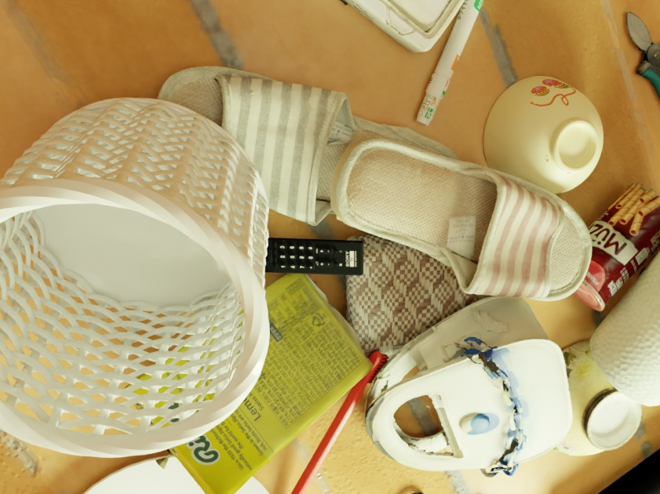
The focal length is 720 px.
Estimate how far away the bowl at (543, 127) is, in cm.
68.3
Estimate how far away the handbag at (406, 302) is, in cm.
69.6
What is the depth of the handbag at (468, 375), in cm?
70.2
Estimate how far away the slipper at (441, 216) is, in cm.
63.3
